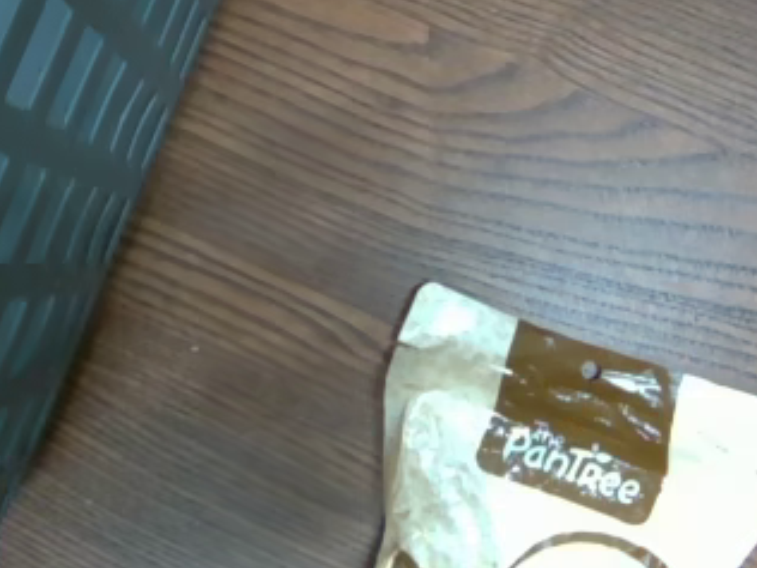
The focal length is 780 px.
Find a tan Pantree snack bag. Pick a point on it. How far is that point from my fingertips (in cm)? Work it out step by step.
Where the fingertips would meet: at (347, 512), depth ≈ 9.5 cm
Tan Pantree snack bag: at (583, 466), depth ≈ 29.9 cm
Ahead = object depth - fingertip depth = 29.9 - 9.5 = 20.4 cm
Right of the fingertips ≈ 8.9 cm
Down from the fingertips ≈ 5.5 cm
Total distance = √(ahead² + right² + down²) = √(20.4² + 8.9² + 5.5²) = 22.9 cm
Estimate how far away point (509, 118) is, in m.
0.328
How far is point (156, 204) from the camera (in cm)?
33.3
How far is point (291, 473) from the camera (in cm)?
32.2
